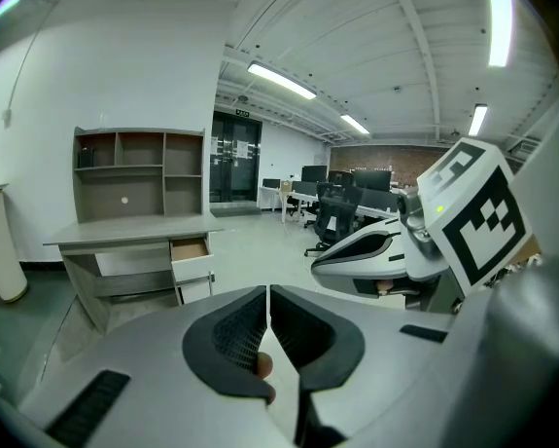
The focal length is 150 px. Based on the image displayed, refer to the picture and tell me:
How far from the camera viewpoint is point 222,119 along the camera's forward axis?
9.936 ft

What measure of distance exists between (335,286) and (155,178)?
45.09 inches

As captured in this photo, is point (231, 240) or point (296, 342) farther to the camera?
point (231, 240)

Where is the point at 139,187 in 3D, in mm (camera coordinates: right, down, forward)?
(-926, -235, 715)

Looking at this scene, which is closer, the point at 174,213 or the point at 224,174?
the point at 174,213

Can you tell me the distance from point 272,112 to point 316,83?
1.681 metres

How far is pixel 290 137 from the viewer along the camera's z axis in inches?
165.74

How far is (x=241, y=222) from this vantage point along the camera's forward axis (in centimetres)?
310.2

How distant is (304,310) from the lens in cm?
7.6

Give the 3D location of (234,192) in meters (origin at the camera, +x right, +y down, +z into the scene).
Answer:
(-1.216, -0.863, 3.826)

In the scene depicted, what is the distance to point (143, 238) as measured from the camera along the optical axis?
0.502 meters

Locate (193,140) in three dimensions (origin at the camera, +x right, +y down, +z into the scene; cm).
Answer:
(-59.6, -58.6, 84.3)

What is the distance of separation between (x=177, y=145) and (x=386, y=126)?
15.767 feet

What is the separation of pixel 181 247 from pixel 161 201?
433 millimetres

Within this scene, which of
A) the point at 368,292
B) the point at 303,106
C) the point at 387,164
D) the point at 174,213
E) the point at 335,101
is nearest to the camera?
the point at 368,292

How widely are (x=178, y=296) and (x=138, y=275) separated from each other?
36.6 centimetres

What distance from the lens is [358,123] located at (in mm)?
2744

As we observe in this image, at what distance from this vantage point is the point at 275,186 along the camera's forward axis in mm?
3581

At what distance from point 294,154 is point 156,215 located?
4463 mm

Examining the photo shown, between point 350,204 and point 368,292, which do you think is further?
point 350,204

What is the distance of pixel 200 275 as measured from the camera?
2.531 feet

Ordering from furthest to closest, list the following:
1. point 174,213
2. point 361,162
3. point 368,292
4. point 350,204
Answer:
1. point 361,162
2. point 350,204
3. point 174,213
4. point 368,292

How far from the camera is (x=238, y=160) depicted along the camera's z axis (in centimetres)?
362.3
